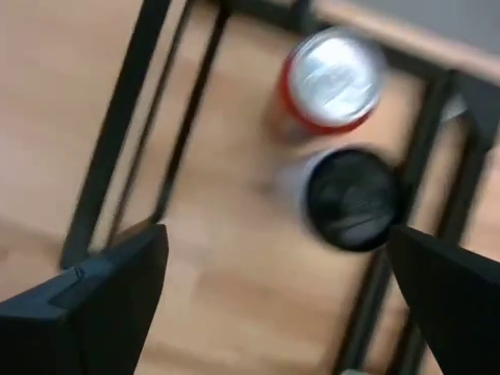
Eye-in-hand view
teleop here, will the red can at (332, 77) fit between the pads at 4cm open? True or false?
false
